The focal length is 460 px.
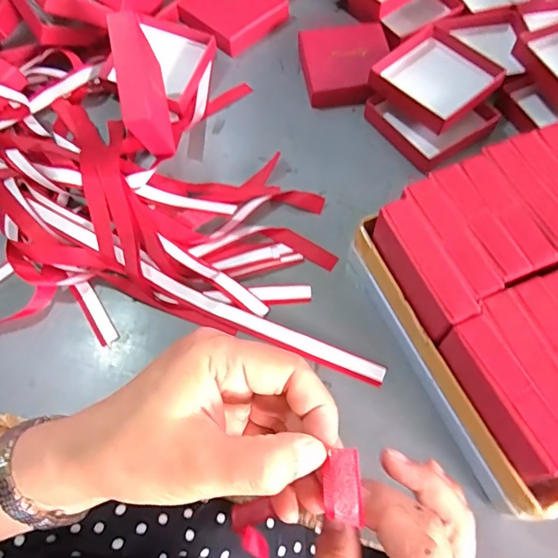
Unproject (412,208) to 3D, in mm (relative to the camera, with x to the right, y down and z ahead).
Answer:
(89, -47, 305)

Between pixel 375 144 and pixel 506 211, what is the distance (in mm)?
178

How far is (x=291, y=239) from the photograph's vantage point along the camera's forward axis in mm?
404

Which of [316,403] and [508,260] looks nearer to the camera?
[316,403]

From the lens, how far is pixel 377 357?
0.358m

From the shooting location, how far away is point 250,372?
191mm

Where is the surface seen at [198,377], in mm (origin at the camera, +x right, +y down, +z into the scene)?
(-33, 40, 188)

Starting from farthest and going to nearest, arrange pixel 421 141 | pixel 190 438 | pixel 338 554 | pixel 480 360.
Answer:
pixel 421 141
pixel 480 360
pixel 338 554
pixel 190 438

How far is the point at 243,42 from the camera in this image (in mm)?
518

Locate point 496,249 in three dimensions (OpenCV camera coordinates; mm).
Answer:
(138, -19, 292)

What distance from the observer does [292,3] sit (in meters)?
0.540

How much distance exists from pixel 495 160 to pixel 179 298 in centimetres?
26.2

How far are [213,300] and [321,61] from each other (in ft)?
0.907

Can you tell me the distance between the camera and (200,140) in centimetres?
46.1

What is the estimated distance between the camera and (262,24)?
1.711ft

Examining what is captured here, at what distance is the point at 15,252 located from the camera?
39.2 centimetres

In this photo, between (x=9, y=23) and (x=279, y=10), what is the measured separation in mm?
293

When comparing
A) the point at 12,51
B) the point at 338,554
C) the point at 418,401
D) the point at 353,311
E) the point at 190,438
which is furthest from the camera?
the point at 12,51

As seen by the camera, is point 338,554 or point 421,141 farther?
point 421,141

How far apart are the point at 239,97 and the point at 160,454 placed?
406mm

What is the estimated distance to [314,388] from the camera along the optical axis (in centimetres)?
19.2

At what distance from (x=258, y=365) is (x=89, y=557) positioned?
298 millimetres

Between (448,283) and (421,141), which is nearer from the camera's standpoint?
(448,283)
